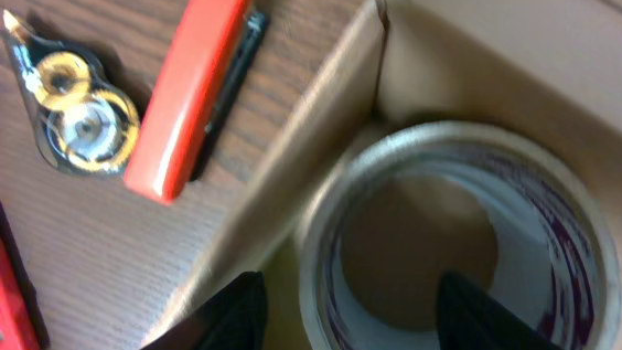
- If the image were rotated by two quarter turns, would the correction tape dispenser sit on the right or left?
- Right.
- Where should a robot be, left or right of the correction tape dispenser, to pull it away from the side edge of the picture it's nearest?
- Right.
